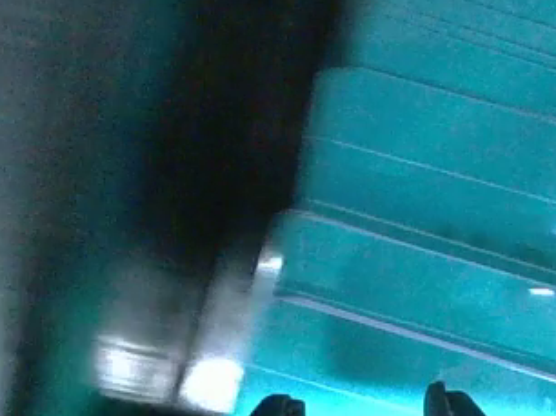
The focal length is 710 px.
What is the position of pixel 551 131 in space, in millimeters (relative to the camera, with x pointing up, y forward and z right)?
(12, 110, 44)

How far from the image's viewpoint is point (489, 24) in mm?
108

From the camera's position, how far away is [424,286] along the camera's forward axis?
0.370 ft

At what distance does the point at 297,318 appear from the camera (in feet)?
0.381

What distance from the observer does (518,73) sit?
109mm

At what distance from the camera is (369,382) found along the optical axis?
0.117 m

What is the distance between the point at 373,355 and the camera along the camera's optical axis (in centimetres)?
11.5

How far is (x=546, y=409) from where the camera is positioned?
0.373 ft

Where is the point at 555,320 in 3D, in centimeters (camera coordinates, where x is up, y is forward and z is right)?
(-1.8, 11.1, 4.5)

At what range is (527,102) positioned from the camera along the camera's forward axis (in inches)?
4.32

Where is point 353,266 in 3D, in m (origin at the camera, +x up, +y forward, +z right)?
(-0.009, 0.114, 0.012)

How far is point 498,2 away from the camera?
0.350ft
